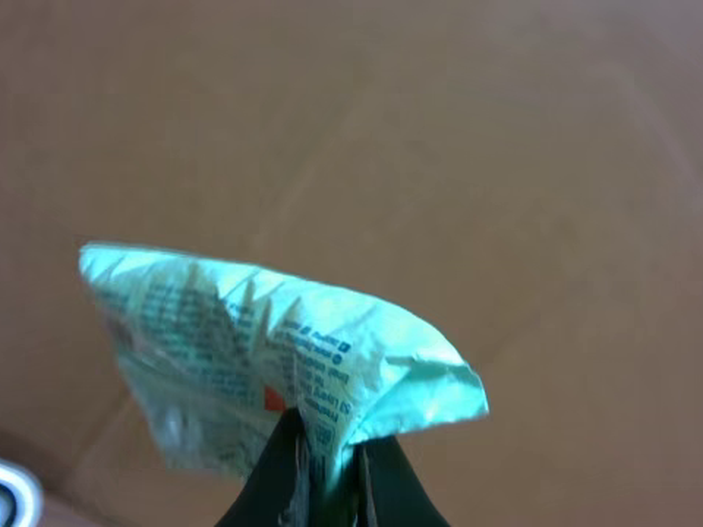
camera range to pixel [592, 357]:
26.2 cm
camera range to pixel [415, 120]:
20.9 cm
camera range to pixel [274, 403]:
9.8 cm
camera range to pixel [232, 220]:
23.9 cm
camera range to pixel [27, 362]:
29.6 cm
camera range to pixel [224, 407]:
10.7 cm
